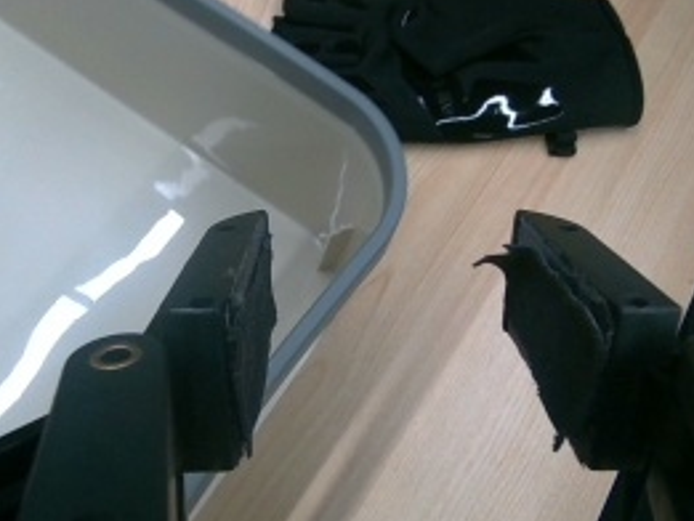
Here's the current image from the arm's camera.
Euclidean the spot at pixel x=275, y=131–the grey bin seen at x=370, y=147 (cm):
4.7
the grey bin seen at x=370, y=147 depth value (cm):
17.9
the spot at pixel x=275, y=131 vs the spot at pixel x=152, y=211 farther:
spot at pixel x=152, y=211
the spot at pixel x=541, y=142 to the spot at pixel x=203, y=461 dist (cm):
25.6
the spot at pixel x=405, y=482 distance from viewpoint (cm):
22.2
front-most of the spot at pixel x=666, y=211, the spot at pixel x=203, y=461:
spot at pixel x=203, y=461
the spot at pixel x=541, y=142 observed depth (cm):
29.2
